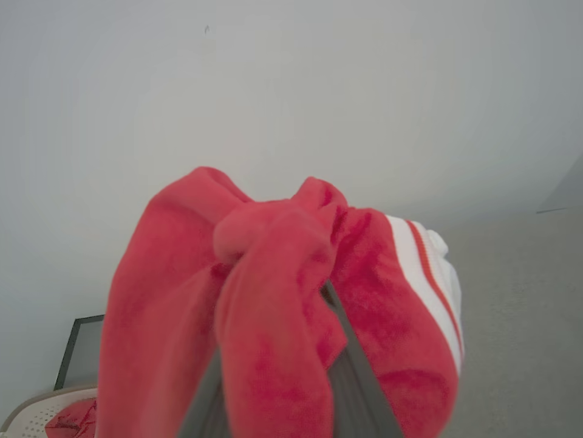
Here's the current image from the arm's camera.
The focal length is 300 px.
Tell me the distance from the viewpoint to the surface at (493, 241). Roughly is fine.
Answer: 20 in
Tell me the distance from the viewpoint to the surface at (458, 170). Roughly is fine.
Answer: 24 in
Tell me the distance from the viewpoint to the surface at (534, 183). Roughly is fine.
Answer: 26 in
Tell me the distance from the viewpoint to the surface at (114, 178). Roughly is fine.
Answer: 20 in
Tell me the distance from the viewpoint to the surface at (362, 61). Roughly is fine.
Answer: 16 in
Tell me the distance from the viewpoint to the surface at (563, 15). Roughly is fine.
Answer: 15 in
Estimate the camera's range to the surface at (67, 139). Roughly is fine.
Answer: 17 in
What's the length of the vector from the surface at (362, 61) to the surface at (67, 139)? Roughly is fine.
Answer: 18 in
